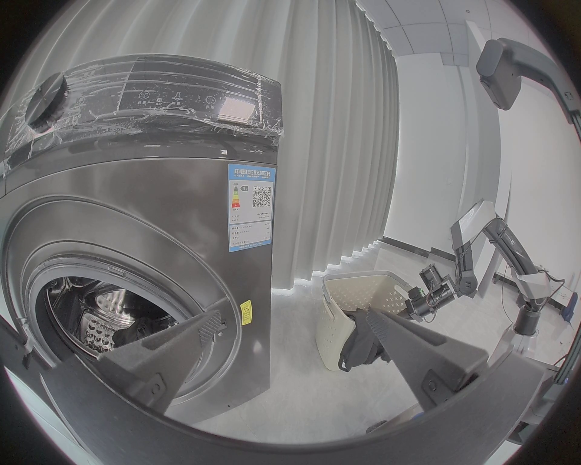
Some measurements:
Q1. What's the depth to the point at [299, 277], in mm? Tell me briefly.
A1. Around 1105mm.

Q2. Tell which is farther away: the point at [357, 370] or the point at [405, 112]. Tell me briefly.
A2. The point at [405, 112] is further.

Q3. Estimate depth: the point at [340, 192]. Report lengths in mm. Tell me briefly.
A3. 1087mm from the camera.

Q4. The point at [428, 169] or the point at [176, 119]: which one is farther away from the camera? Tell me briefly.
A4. The point at [428, 169] is more distant.

